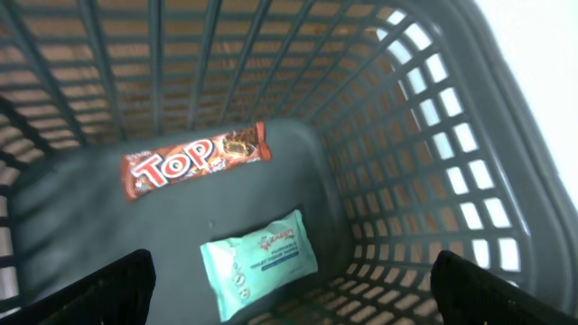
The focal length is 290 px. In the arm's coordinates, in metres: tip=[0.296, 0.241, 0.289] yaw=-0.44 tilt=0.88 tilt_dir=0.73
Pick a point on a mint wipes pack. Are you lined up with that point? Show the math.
Mint wipes pack: at (256, 262)
Spot straight below the gripper: (185, 261)
Offset right in the picture ~ 0.072 m
Offset up in the picture ~ 0.001 m
Picture right, in the arm's axes = (cos(yaw), sin(yaw)) = (cos(-0.44), sin(-0.44)) = (0.905, -0.426)
Picture up, in the arm's axes = (-sin(yaw), cos(yaw)) = (0.426, 0.905)
Move = offset right * picture right + offset up * picture up = 0.072 * (0.905, -0.426) + 0.001 * (0.426, 0.905) = (0.066, -0.030) m
Goal = tip + move = (0.296, 0.241) + (0.066, -0.030) = (0.362, 0.211) m
Distance to move = sqrt(0.066**2 + (-0.030)**2) = 0.072 m
Lined up (within 0.02 m)? 0.072 >= 0.02, so no
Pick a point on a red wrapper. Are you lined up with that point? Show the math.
Red wrapper: at (153, 168)
Spot straight below the gripper: (185, 261)
Offset right in the picture ~ -0.047 m
Offset up in the picture ~ 0.098 m
Picture right, in the arm's axes = (cos(yaw), sin(yaw)) = (cos(-0.44), sin(-0.44)) = (0.905, -0.426)
Picture up, in the arm's axes = (-sin(yaw), cos(yaw)) = (0.426, 0.905)
Move = offset right * picture right + offset up * picture up = -0.047 * (0.905, -0.426) + 0.098 * (0.426, 0.905) = (-0.001, 0.109) m
Goal = tip + move = (0.296, 0.241) + (-0.001, 0.109) = (0.295, 0.350) m
Distance to move = sqrt((-0.001)**2 + 0.109**2) = 0.109 m
Lined up (within 0.02 m)? 0.109 >= 0.02, so no
